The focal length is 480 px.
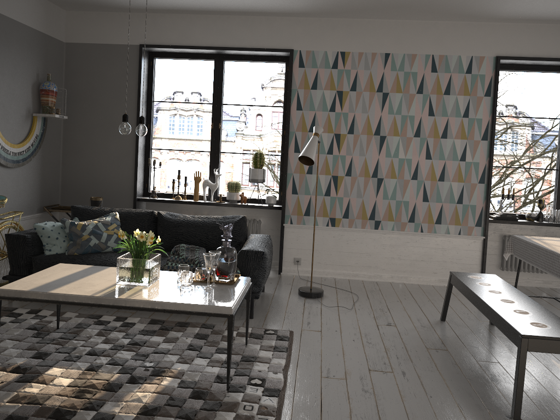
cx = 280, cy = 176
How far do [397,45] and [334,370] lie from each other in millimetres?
3751

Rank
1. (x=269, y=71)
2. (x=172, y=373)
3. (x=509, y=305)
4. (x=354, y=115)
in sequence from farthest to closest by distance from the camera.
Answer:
(x=269, y=71)
(x=354, y=115)
(x=509, y=305)
(x=172, y=373)

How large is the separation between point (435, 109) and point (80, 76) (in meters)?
4.21

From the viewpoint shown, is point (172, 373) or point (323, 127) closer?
point (172, 373)

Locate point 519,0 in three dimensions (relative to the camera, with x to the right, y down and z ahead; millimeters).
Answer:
(2305, -1696, 4661)

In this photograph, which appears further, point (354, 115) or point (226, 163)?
point (226, 163)

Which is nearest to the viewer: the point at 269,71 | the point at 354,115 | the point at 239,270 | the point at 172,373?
the point at 172,373

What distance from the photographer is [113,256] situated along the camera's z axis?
14.2 feet

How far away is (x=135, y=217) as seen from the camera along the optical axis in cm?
472

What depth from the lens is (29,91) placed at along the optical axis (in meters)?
5.21

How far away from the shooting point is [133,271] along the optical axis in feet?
10.1

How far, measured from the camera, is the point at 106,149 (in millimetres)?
5849

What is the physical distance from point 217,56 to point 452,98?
9.21 ft

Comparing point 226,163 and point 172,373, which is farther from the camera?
point 226,163

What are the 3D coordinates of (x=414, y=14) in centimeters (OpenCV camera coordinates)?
(146, -176, 526)

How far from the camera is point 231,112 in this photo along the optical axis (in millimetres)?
36898

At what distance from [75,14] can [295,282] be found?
411 cm

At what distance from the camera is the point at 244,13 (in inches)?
219

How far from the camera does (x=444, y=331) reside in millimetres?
4023

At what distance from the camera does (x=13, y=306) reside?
4087mm

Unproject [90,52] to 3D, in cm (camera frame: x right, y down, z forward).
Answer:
(-228, -150, 582)

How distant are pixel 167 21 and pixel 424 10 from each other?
2.92 meters

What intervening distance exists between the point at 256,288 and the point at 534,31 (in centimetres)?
415
